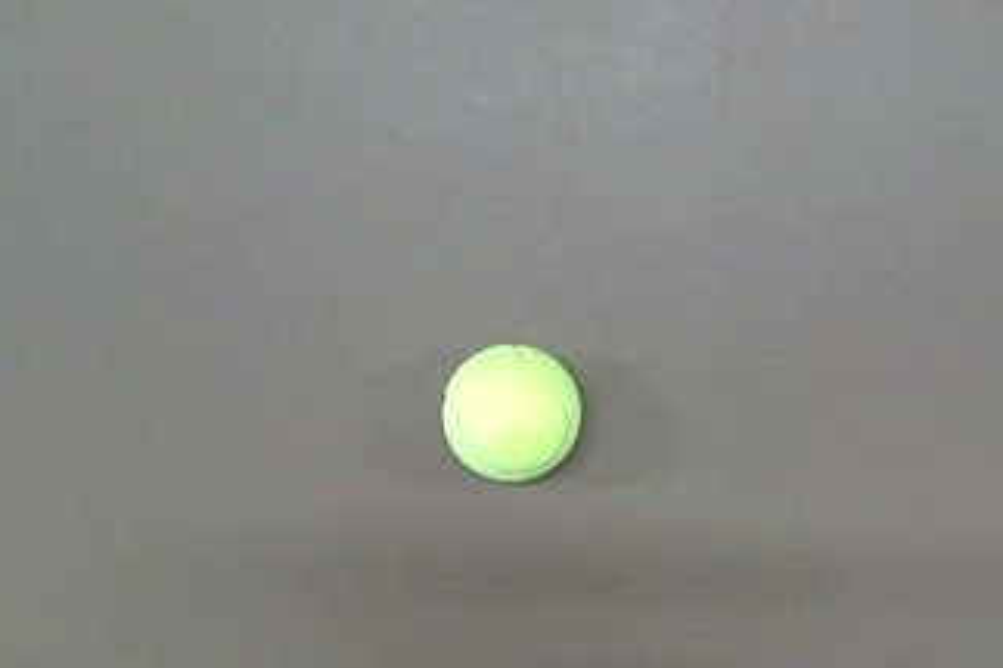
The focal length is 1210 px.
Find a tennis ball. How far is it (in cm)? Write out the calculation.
Location: (513, 396)
Edges: (442, 414), (579, 414)
Apparent size = 579 − 442 = 137 px
Physical size ≈ 6.5 cm
Distance from the camera = focal length × physical size / apparent size = 1210 × 6.5 / 137 = 57.4 cm
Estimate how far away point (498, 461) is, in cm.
57.5
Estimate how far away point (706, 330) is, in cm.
61.1
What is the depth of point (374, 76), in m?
0.588
